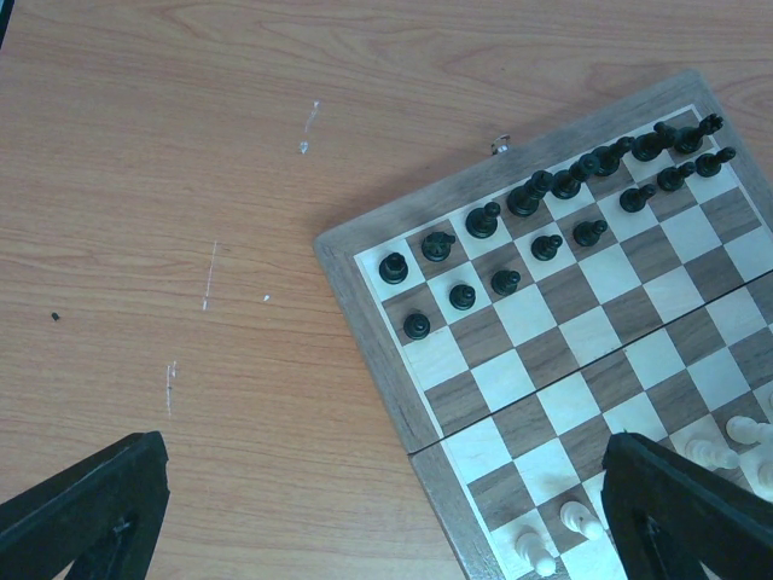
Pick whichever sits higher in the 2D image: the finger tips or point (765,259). point (765,259)
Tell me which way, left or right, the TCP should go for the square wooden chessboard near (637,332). right
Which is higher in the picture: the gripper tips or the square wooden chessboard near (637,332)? the square wooden chessboard near (637,332)
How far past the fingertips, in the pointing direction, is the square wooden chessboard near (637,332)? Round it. 18 cm
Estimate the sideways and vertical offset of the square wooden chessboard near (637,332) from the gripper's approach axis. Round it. right 16 cm; down 7 cm
